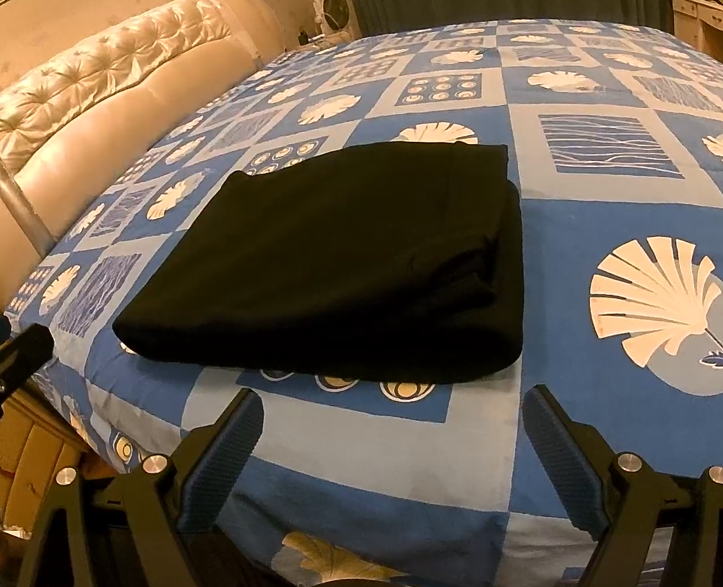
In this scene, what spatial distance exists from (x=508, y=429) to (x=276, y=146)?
0.55m

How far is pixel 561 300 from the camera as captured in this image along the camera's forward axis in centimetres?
20.0

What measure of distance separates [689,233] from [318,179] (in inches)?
12.43

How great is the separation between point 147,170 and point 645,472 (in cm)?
108.5

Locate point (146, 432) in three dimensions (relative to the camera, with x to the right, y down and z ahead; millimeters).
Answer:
(-188, 118, 248)

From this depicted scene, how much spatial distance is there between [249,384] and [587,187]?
321 millimetres

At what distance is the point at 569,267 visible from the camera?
214 mm

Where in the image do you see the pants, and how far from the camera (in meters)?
[330, 261], 0.216 meters

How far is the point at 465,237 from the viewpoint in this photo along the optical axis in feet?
0.58

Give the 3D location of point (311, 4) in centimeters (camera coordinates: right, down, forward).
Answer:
(-42.2, -211.8, 195.3)

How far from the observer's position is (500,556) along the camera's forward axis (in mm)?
129

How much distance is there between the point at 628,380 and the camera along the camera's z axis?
5.95 inches

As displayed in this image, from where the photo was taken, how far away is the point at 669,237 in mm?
197

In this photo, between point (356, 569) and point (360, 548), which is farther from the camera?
point (356, 569)

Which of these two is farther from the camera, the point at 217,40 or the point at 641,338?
the point at 217,40

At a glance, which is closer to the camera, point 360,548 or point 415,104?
point 360,548

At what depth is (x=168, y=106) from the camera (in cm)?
103.5

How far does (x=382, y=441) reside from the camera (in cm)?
17.9
